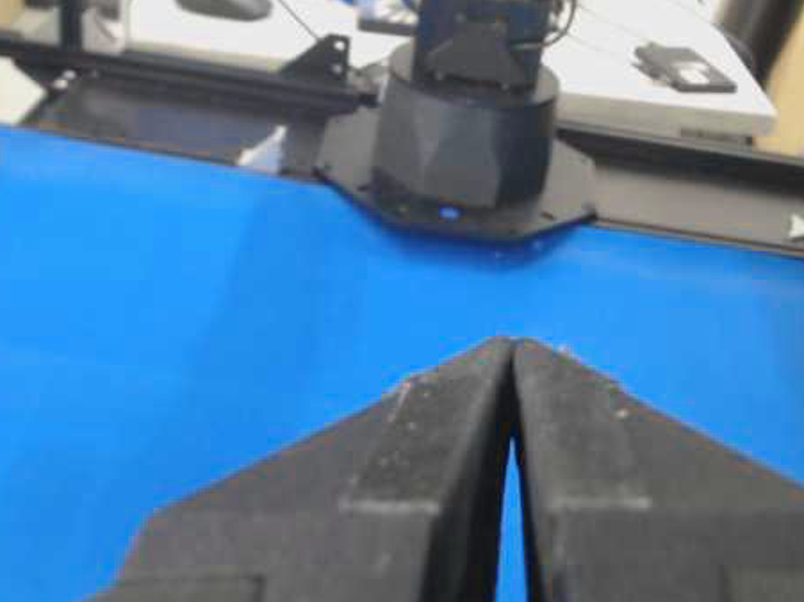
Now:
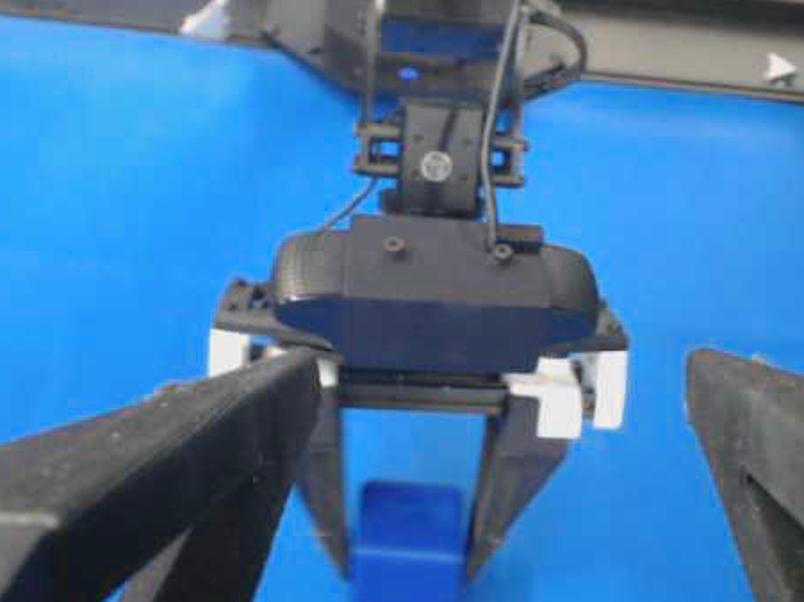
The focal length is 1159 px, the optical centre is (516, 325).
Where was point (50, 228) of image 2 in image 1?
[104, 338]
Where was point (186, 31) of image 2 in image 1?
[242, 163]
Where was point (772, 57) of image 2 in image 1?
[794, 218]
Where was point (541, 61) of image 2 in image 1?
[575, 210]
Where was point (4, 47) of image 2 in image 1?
[72, 169]
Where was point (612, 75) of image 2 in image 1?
[641, 226]
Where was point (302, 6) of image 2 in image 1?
[351, 147]
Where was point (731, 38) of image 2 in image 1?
[755, 198]
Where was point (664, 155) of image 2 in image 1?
[688, 303]
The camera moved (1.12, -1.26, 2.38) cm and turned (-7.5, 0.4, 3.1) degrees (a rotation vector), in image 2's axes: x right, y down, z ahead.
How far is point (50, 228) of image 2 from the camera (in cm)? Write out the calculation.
Same point in image 1: (104, 338)
Lens distortion: small
With the camera's turn undone = (104, 338) rotated by (7.5, -0.4, -3.1) degrees = (90, 208)
Disparity in x = 90 - 50 = 40 px
Pixels from centre = 90 - 516 = -426 px
Depth = (focal length * move right - pixels from centre * move ahead) / disparity = (1159 * 1.12 - (-426) * 2.38) / 40 = (1298.08 - (-1013.88)) / 40 = 2311.96 / 40 = 57.8 cm
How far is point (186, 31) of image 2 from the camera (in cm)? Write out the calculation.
Same point in image 1: (242, 163)
Lens distortion: small
With the camera's turn undone = (242, 163) rotated by (7.5, -0.4, -3.1) degrees = (213, 20)
Disparity in x = 213 - 186 = 27 px
Pixels from centre = 213 - 516 = -303 px
Depth = (focal length * move right - pixels from centre * move ahead) / disparity = (1159 * 1.12 - (-303) * 2.38) / 27 = (1298.08 - (-721.14)) / 27 = 2019.22 / 27 = 74.8 cm
